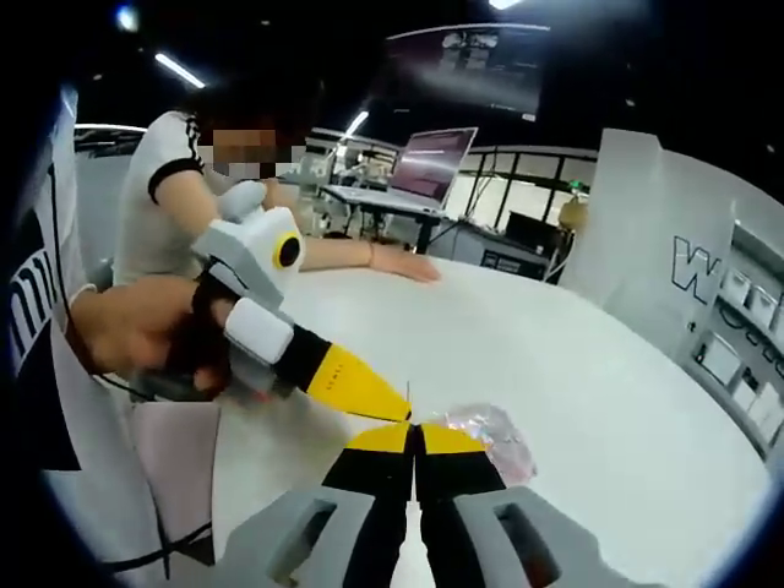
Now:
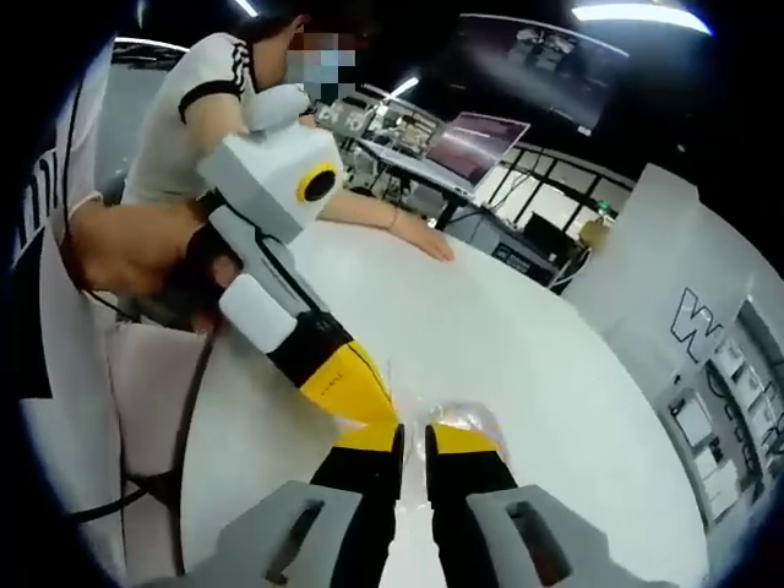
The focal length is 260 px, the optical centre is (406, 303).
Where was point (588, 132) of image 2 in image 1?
[533, 117]
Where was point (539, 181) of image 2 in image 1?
[508, 180]
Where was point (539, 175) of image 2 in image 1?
[506, 174]
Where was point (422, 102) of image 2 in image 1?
[376, 133]
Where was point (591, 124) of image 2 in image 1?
[533, 108]
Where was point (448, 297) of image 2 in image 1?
[439, 314]
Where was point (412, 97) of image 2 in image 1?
[366, 131]
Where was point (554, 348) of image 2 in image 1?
[557, 335]
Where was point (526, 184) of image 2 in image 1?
[494, 186]
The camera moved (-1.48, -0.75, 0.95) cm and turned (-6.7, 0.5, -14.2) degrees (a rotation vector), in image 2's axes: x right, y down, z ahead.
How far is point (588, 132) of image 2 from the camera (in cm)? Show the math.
Match in image 1: (533, 117)
Lens distortion: too large to triangulate
Depth by eye: about 37.2 cm
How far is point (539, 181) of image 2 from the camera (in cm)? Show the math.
Match in image 1: (508, 180)
Lens distortion: too large to triangulate
Depth by eye: about 375.3 cm
